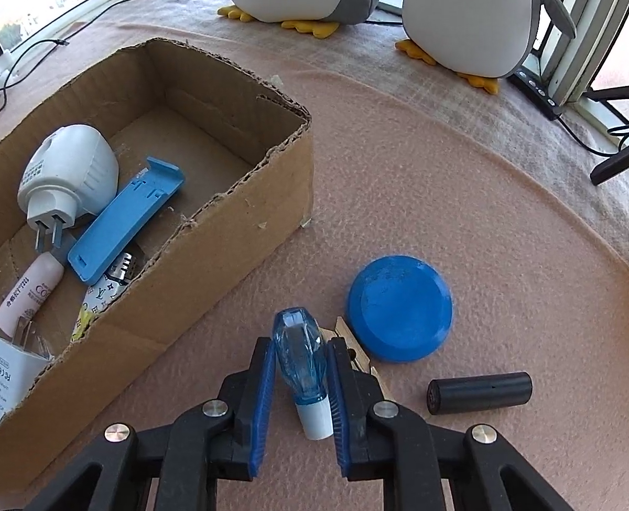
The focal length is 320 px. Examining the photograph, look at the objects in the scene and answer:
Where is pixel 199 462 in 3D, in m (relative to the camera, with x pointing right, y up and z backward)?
(-0.024, -0.045, -0.057)

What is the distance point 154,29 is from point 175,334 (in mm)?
379

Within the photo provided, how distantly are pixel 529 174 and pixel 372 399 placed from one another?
0.208 meters

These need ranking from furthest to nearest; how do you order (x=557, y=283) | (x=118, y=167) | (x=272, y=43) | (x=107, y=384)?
1. (x=272, y=43)
2. (x=118, y=167)
3. (x=557, y=283)
4. (x=107, y=384)

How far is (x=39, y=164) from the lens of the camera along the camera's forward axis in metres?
0.116

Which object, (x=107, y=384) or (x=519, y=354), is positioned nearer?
(x=107, y=384)

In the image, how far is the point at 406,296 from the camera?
14.0cm

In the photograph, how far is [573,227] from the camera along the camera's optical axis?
0.176 metres

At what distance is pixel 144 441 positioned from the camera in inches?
2.55

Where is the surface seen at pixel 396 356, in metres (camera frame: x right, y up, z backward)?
(0.035, -0.042, -0.129)

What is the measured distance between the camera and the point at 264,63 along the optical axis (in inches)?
9.35

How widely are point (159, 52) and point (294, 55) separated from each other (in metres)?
0.124

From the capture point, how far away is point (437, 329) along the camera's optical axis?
0.438 feet

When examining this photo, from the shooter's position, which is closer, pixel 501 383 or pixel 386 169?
pixel 501 383

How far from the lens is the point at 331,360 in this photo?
10.5 centimetres

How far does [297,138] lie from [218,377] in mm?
106

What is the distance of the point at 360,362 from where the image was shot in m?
0.128

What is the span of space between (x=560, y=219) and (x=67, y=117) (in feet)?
1.135

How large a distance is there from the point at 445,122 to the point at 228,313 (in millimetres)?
196

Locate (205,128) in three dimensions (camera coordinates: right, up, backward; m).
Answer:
(-0.070, 0.083, -0.190)

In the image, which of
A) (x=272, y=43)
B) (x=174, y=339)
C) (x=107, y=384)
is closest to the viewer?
(x=107, y=384)

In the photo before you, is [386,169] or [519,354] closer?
[519,354]

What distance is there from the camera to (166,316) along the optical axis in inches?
4.42
